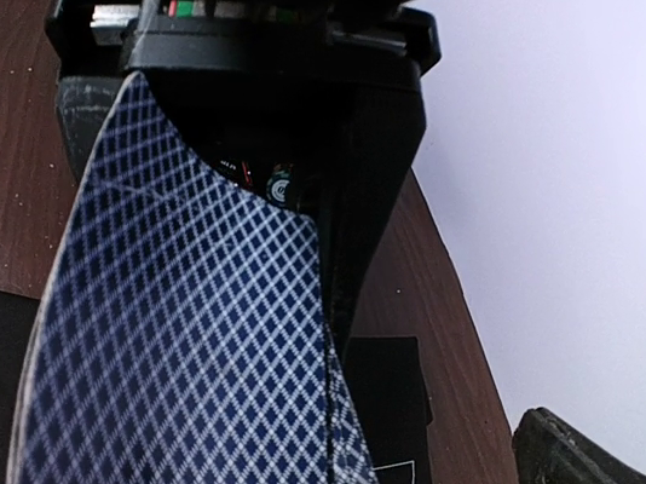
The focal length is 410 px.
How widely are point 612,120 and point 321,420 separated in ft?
1.770

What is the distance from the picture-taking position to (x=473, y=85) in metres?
0.590

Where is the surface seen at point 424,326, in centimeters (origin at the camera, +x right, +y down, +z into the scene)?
(13.1, 11.1, 52.0)

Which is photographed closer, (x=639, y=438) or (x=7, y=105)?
(x=7, y=105)

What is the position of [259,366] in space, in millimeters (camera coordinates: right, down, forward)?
(-12, 24, 76)

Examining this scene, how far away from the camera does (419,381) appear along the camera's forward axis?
1.454 feet

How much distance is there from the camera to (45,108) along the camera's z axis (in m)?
0.357

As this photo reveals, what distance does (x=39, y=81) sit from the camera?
36.2 cm

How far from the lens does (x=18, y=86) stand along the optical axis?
13.58 inches

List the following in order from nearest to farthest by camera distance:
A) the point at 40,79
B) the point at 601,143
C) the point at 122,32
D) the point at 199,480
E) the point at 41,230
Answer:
the point at 199,480 → the point at 122,32 → the point at 41,230 → the point at 40,79 → the point at 601,143

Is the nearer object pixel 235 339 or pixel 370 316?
pixel 235 339

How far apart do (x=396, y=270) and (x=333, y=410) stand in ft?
1.527

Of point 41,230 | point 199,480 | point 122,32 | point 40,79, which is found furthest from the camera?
point 40,79

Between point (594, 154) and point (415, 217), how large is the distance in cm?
28.1

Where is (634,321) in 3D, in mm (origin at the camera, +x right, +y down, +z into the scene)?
(384, 104, 401)

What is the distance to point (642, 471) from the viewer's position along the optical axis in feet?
1.195

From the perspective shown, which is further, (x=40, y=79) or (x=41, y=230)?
(x=40, y=79)

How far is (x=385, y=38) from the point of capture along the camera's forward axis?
9.2 centimetres

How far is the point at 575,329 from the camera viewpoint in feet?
1.528

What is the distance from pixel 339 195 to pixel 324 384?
1.61 inches

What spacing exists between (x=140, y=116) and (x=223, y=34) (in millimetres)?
25

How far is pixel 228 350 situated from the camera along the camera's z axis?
0.238 feet
